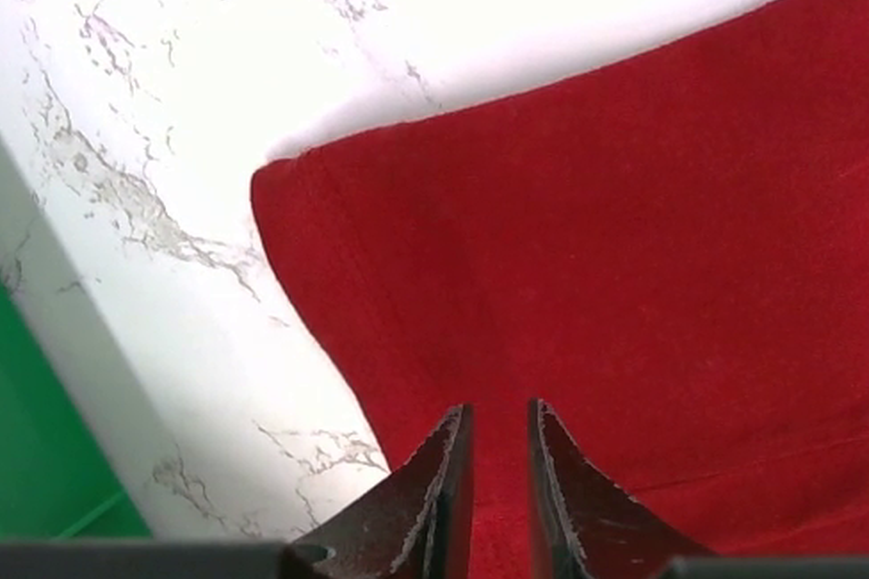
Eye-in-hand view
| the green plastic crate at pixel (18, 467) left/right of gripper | Left |
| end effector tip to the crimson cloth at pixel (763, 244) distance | 8 centimetres |
